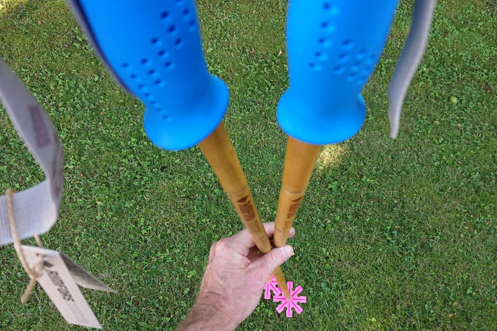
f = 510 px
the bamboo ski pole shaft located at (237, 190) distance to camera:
105 cm
